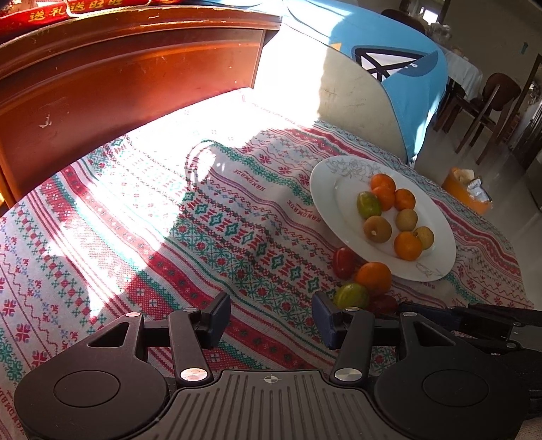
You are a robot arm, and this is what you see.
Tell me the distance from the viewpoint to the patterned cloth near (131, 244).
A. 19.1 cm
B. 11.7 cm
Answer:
A
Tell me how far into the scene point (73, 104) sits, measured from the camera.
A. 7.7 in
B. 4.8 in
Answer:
A
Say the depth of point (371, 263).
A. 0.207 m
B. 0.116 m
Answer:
A
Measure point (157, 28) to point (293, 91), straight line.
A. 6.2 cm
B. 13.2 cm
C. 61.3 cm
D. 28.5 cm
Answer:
D
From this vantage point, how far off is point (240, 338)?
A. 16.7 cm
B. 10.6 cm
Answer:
A
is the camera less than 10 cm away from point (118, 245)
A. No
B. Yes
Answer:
A
